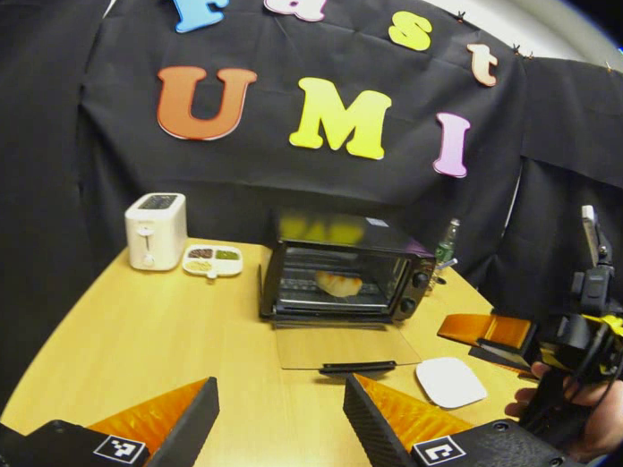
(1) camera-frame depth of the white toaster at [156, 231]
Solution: Relative to the camera, the white toaster at [156, 231] sits at a depth of 22.4 in.
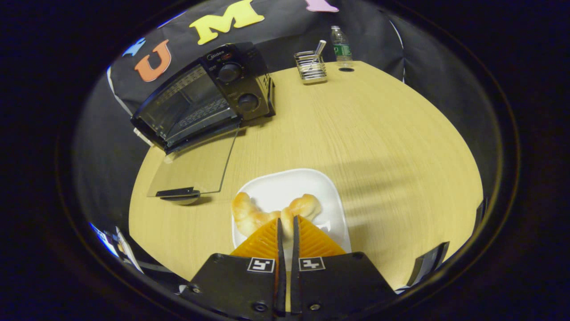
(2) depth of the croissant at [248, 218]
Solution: Relative to the camera, the croissant at [248, 218] sits at a depth of 5.6 in.
